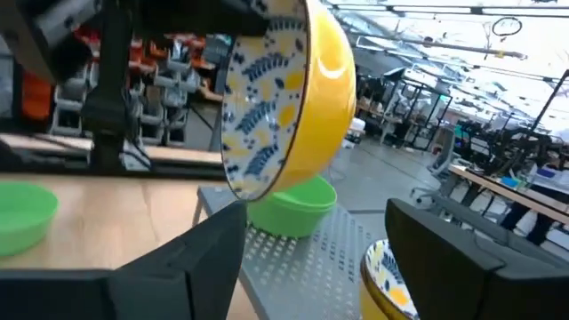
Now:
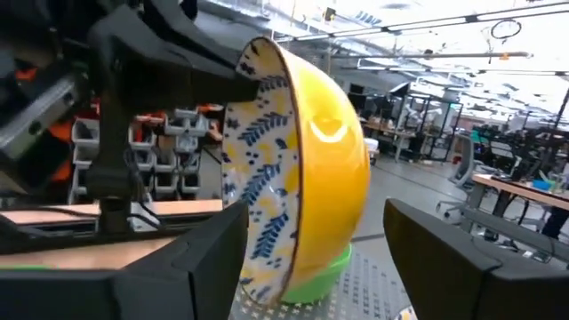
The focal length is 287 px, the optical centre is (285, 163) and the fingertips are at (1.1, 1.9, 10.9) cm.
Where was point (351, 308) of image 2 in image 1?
[328, 262]
